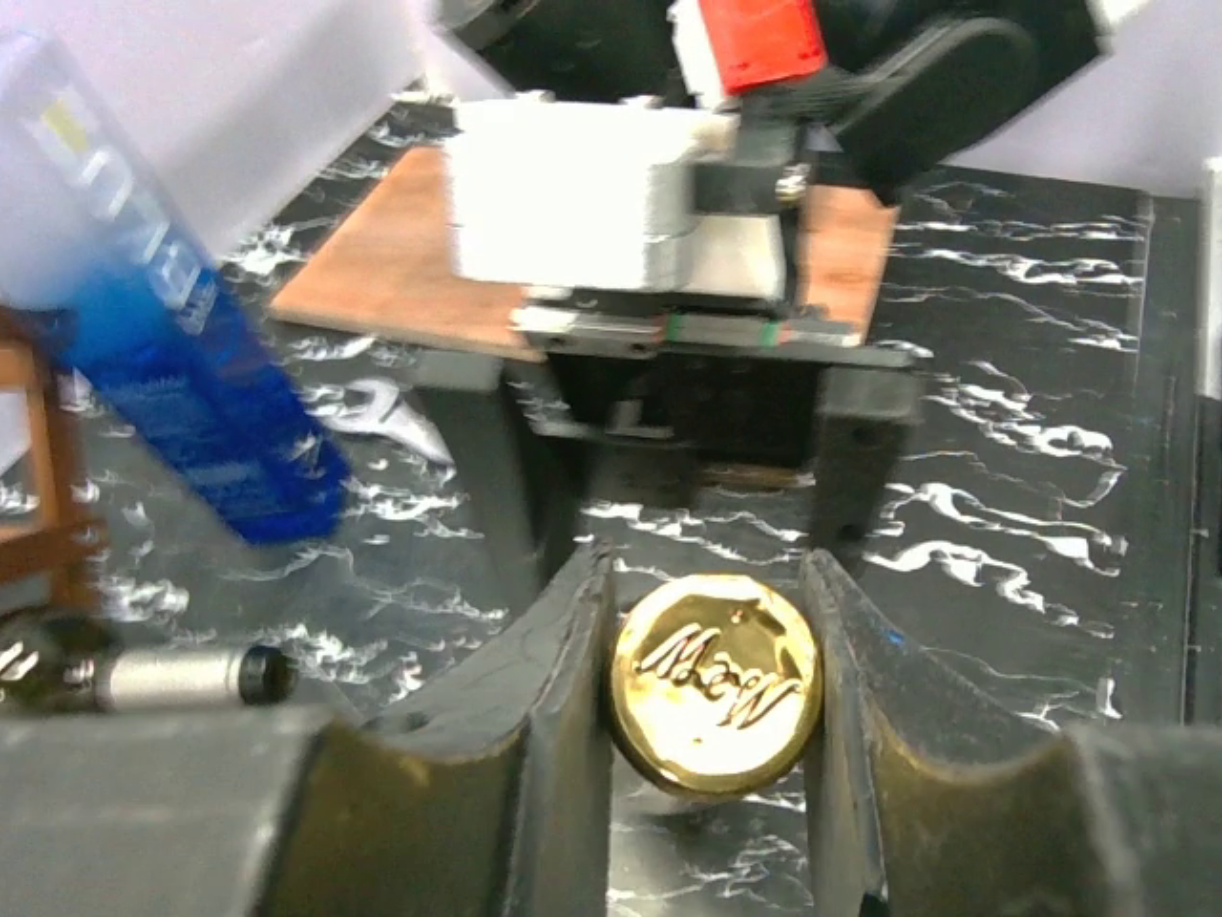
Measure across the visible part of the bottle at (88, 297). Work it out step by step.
Physical span ≈ 8.0 cm
Edge pixels: (34, 337), (185, 227)
Span in the image = √((185 - 34)² + (337 - 227)²) = 187 px
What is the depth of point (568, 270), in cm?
14.2
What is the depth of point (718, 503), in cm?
49.3
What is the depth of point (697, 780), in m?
0.10
